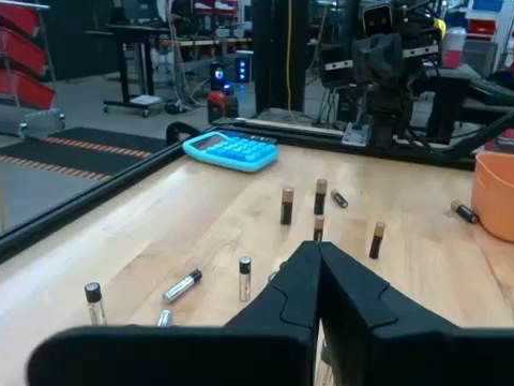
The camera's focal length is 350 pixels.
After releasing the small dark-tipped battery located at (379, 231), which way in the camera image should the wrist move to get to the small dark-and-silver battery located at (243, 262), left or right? left
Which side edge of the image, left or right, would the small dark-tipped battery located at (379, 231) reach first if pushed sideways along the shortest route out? right
